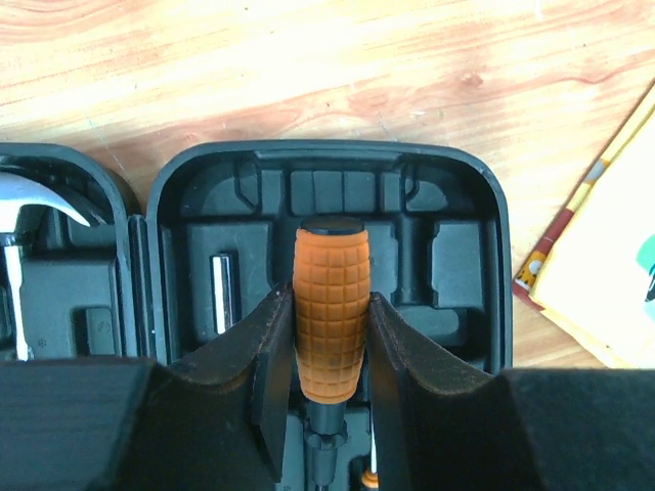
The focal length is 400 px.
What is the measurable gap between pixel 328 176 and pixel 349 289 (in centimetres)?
7.1

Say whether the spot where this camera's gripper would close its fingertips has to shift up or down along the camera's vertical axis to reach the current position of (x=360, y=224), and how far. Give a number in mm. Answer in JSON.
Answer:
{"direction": "up", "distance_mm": 27}

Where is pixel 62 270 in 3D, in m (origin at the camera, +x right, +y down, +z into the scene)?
(-0.110, 0.009, 0.160)

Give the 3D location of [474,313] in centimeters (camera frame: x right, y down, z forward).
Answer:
(6.4, 2.9, 18.0)

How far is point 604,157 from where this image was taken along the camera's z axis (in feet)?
0.623

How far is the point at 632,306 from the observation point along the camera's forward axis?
190mm

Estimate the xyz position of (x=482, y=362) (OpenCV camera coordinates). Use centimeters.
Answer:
(6.5, 5.0, 17.4)

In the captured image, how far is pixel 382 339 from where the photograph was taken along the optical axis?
0.314 feet

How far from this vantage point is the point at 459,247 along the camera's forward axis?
0.552ft

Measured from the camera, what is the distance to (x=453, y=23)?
182 mm

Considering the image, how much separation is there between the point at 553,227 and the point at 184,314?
0.578 feet

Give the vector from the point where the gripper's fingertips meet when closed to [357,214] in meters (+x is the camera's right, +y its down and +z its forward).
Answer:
(0.012, -0.034, 0.031)

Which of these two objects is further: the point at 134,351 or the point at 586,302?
the point at 586,302

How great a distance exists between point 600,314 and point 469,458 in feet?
0.599

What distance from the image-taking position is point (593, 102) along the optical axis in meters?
0.190

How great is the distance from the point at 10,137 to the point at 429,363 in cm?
20.4

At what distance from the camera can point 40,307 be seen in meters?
0.161

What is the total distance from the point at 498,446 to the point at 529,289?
0.574 feet

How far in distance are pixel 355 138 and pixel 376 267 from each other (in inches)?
2.44

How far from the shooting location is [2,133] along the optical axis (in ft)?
0.580

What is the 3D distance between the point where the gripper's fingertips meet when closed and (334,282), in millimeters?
26

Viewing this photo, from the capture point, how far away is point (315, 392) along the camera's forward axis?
13.7cm

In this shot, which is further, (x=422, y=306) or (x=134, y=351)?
(x=422, y=306)

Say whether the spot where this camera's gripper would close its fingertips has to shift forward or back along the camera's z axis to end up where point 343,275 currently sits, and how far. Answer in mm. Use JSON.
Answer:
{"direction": "back", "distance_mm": 24}
